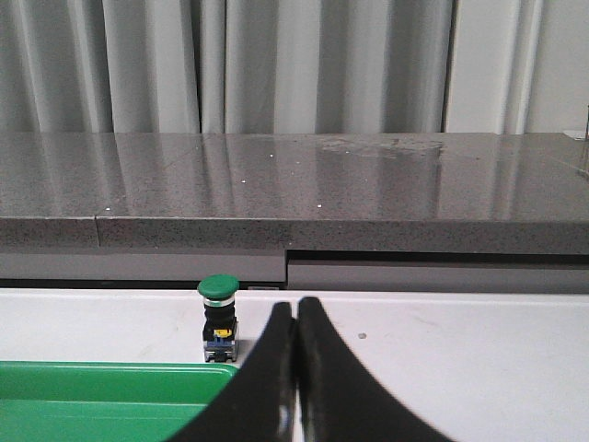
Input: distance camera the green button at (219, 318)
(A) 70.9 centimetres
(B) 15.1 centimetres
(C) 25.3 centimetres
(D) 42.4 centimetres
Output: (D) 42.4 centimetres
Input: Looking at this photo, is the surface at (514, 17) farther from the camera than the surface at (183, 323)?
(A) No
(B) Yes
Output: (B) Yes
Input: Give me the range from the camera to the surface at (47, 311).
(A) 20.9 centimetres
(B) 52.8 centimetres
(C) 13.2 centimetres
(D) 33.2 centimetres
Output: (B) 52.8 centimetres
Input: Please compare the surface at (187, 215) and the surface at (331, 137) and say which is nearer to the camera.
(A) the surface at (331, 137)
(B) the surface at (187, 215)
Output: (B) the surface at (187, 215)
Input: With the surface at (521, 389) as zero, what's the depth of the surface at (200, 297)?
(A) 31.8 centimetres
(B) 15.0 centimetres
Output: (B) 15.0 centimetres
